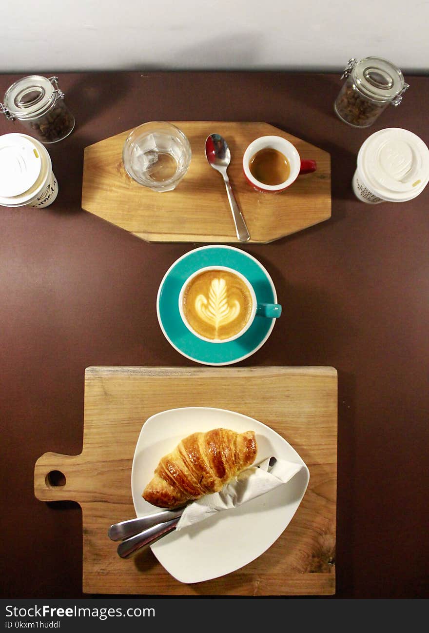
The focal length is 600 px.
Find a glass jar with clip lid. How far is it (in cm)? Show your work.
Position in the image: (369, 90)
Edges: (341, 119), (393, 64)
Size in pixels = √((393 - 341)² + (119 - 64)²) = 76 px
Real size ≈ 9.2 cm
Depth = focal length × real size / size in pixels = 600 × 9.2 / 76 = 72.6 cm
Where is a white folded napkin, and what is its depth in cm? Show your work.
Position in the image: (239, 491)
Edges: (176, 526), (301, 464)
Size in pixels = √((301 - 176)² + (526 - 464)²) = 140 px
Real size ≈ 16.3 cm
Depth = focal length × real size / size in pixels = 600 × 16.3 / 140 = 69.9 cm
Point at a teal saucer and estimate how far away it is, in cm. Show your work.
Position in the image: (185, 334)
Edges: (204, 363), (223, 246)
Size in pixels = √((223 - 204)² + (363 - 246)²) = 119 px
Real size ≈ 14.8 cm
Depth = focal length × real size / size in pixels = 600 × 14.8 / 119 = 74.6 cm
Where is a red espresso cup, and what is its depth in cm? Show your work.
Position in the image: (286, 152)
Edges: (243, 159), (316, 167)
Size in pixels = √((316 - 243)² + (167 - 159)²) = 73 px
Real size ≈ 9.0 cm
Depth = focal length × real size / size in pixels = 600 × 9.0 / 73 = 74.0 cm
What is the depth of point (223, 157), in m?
0.754
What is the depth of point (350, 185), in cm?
77.9
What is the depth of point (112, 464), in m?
0.739
